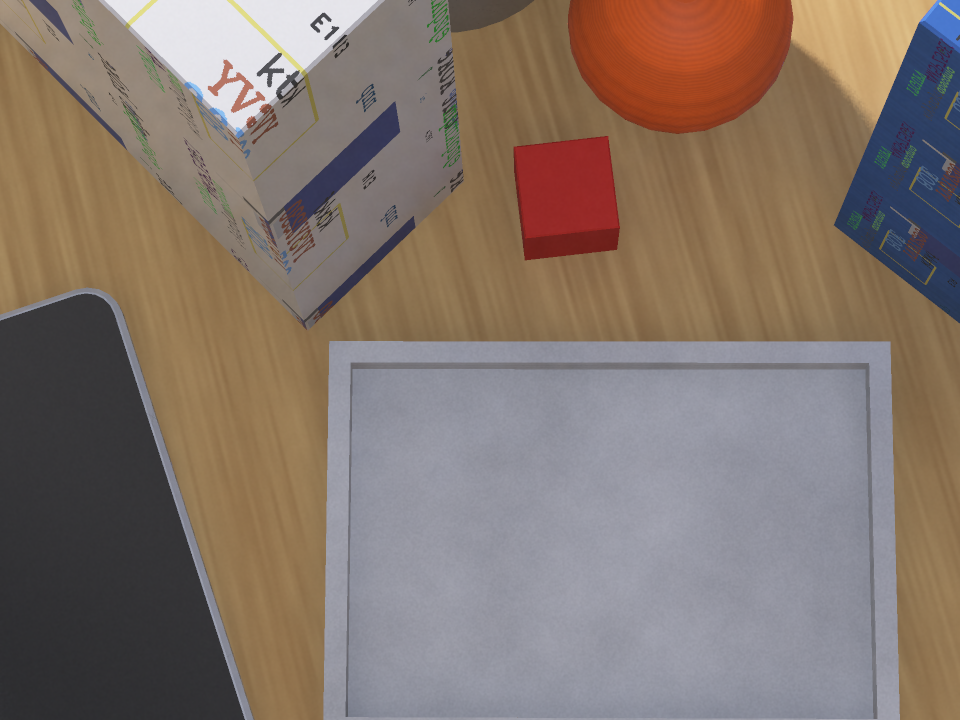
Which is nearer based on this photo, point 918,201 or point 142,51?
point 142,51

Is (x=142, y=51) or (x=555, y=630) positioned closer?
(x=142, y=51)

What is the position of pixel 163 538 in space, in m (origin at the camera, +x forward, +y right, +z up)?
(0.758, -0.084, -0.048)

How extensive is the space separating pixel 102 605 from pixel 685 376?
6.62 inches

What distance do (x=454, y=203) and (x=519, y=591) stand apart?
0.359ft

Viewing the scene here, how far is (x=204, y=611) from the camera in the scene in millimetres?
754

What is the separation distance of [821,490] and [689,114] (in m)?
0.11

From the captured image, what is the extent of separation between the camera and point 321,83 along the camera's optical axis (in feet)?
2.00

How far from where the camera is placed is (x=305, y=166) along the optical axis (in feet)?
2.13

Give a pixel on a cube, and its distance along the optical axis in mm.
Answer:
(566, 198), 758 mm

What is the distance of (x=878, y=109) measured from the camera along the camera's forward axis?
0.79 m

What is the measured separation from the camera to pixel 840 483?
76.3cm

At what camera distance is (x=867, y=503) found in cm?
76.2

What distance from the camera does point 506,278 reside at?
78.0 cm

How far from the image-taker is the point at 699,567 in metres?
0.76

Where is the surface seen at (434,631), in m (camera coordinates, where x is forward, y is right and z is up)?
(0.757, -0.012, -0.072)

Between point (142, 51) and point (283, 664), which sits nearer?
point (142, 51)

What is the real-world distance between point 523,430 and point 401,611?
0.193 ft
